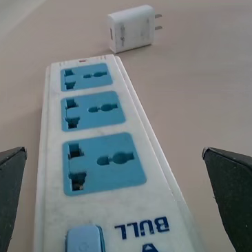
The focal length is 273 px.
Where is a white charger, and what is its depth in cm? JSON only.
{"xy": [131, 27], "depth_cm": 25.8}
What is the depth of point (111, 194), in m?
0.10
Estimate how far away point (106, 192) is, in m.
0.10
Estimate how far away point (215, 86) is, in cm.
20.4
